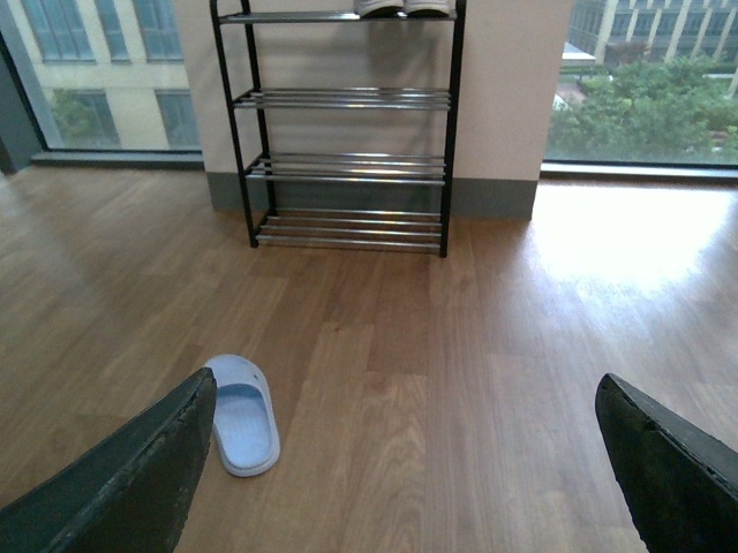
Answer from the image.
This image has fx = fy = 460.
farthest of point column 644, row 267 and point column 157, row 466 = Point column 644, row 267
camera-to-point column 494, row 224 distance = 137.1 centimeters
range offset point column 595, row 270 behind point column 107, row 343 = 22.6 centimeters
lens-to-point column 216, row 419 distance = 71.9 centimeters
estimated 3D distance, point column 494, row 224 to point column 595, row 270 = 33.3 centimeters
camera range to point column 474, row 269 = 114.7 centimeters
